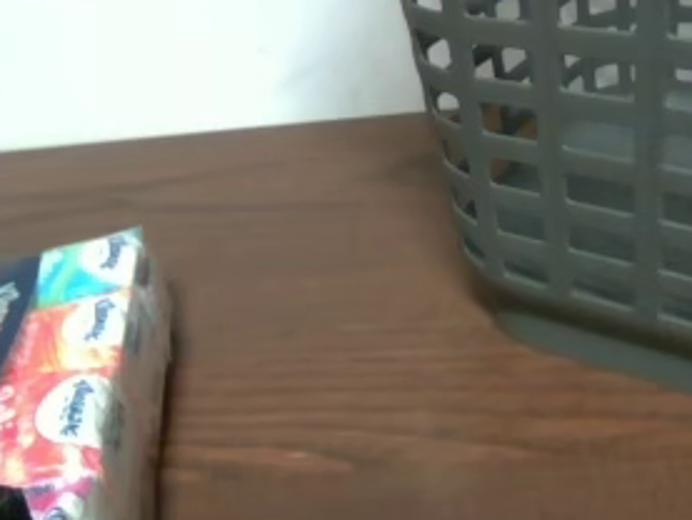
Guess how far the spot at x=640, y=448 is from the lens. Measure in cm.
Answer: 31.4 cm
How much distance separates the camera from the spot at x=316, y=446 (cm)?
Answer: 34.4 cm
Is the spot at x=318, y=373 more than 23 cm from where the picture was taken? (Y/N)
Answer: Y
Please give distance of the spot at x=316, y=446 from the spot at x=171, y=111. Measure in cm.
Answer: 37.7 cm
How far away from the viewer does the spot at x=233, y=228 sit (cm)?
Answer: 51.0 cm
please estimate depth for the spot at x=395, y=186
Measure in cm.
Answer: 52.8 cm
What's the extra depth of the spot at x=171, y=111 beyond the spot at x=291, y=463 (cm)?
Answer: 30.5 cm
